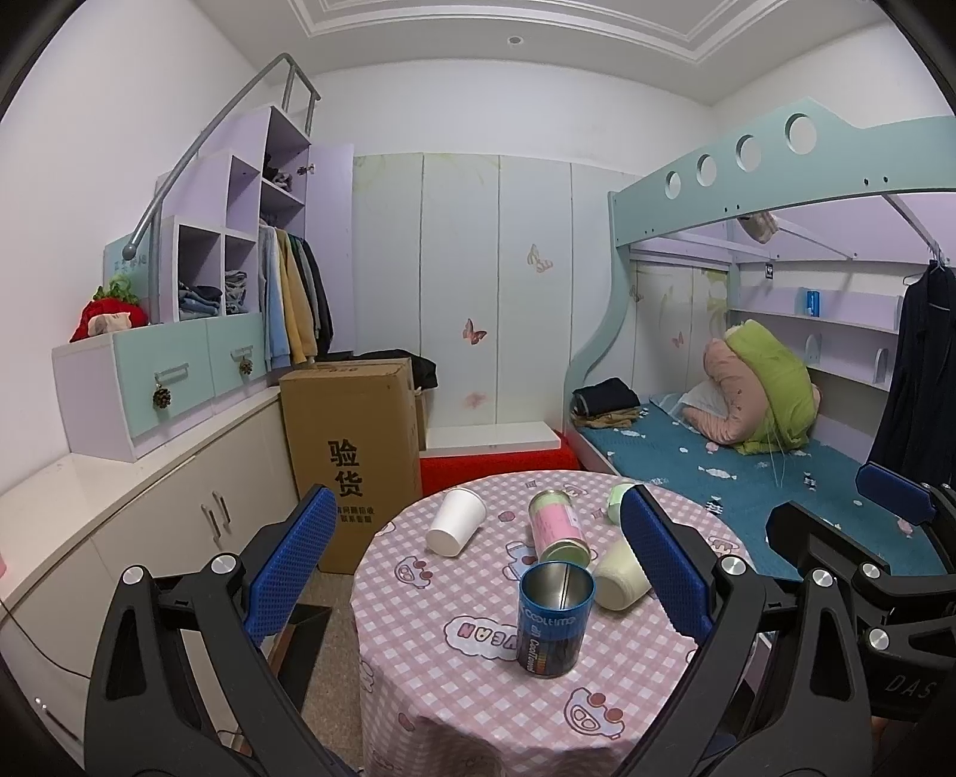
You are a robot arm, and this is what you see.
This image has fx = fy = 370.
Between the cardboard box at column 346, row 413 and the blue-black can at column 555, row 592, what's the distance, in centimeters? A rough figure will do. 101cm
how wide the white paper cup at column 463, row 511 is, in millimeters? 59mm
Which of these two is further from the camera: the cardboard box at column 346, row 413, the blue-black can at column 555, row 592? the cardboard box
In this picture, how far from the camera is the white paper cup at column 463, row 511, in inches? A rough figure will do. 19in
